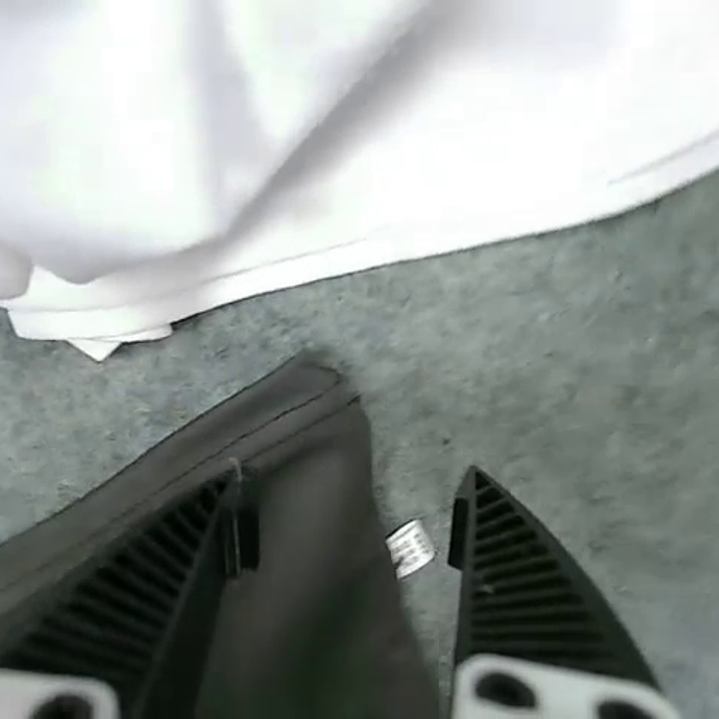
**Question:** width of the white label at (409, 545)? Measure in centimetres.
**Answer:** 1.3 cm

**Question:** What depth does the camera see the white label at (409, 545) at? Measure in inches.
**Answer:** 8.4 in

